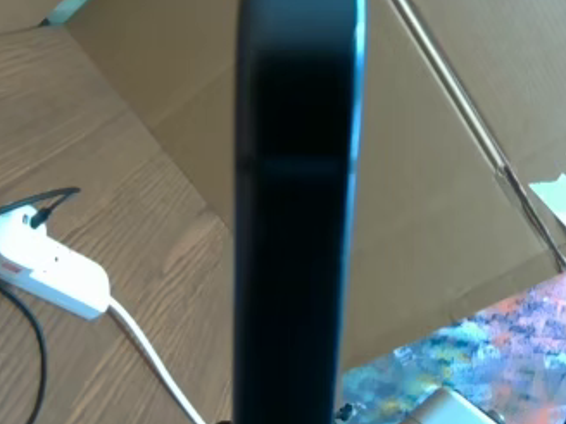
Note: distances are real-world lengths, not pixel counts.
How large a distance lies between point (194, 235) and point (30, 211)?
0.39m

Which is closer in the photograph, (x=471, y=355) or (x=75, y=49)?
(x=75, y=49)

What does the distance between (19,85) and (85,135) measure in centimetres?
10.8

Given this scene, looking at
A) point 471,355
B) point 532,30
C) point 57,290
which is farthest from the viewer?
point 471,355

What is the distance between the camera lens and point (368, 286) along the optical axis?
3.346 ft

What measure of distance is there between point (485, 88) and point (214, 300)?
519 millimetres

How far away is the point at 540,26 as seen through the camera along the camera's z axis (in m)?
0.83

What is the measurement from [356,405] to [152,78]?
2.493 ft

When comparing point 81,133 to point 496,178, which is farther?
point 496,178

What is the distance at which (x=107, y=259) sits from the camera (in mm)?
682

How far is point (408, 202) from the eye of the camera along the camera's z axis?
0.95 meters

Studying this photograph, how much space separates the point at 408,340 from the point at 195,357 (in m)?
0.49

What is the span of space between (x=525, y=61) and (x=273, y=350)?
35.67 inches

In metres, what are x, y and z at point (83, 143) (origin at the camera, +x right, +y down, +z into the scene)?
(-0.278, -0.094, 0.773)

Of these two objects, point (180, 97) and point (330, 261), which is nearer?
point (330, 261)

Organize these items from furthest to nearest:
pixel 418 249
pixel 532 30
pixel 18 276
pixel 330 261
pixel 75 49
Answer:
pixel 418 249 > pixel 75 49 > pixel 532 30 > pixel 18 276 > pixel 330 261

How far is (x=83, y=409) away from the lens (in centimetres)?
52.4

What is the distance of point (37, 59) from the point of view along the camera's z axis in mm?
794

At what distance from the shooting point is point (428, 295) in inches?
40.03

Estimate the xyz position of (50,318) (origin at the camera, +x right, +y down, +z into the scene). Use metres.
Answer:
(-0.238, 0.108, 0.554)

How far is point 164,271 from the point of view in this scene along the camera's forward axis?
769 mm

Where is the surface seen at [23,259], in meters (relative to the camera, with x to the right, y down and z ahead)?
(-0.237, 0.043, 0.496)

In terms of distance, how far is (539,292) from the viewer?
3.332 feet
